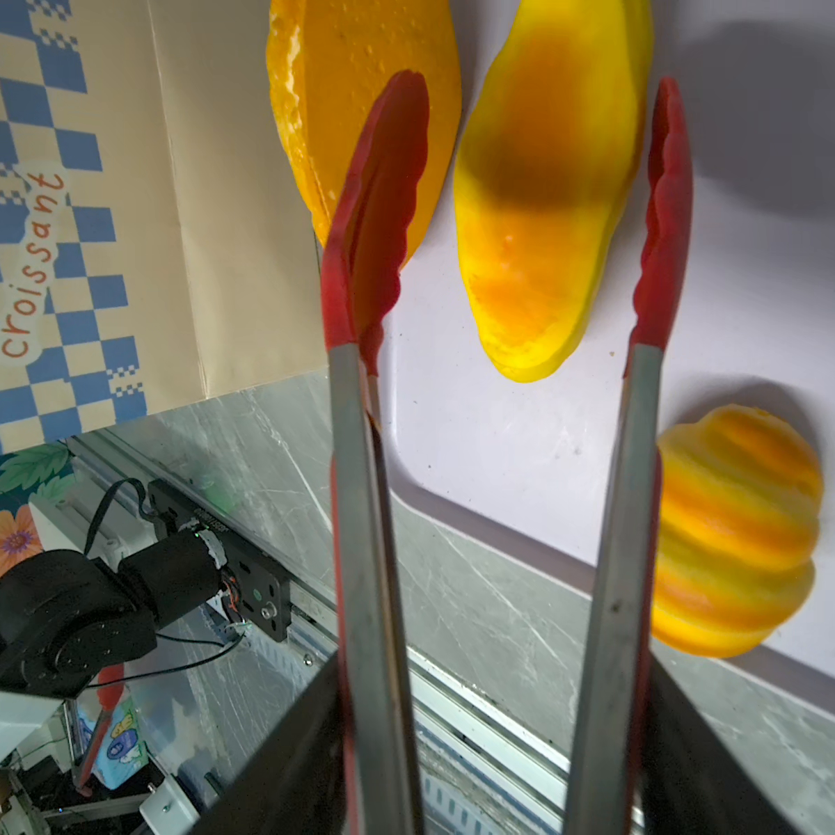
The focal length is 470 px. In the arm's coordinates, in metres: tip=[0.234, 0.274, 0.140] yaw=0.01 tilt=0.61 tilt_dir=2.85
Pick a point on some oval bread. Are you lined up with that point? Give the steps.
Oval bread: pixel (543, 216)
Where the gripper would land if lowered straight down: (650, 455)
Offset right in the picture ≈ -0.030 m
Offset up in the picture ≈ 0.086 m
Picture right, in the arm's axes = (cos(yaw), sin(yaw)) = (cos(0.01), sin(0.01)) = (1.000, 0.010)
Picture up, in the arm's axes = (-sin(yaw), cos(yaw)) = (-0.010, 1.000)
Move = offset right × picture right + offset up × picture up = -0.030 × (1.000, 0.010) + 0.086 × (-0.010, 1.000) = (-0.031, 0.086) m
Goal = tip + move = (0.234, 0.274) + (-0.031, 0.086) = (0.203, 0.360) m
Distance to move = √((-0.031)² + 0.086²) = 0.091 m
Lined up (within 0.02 m)? 0.091 ≥ 0.02, so no
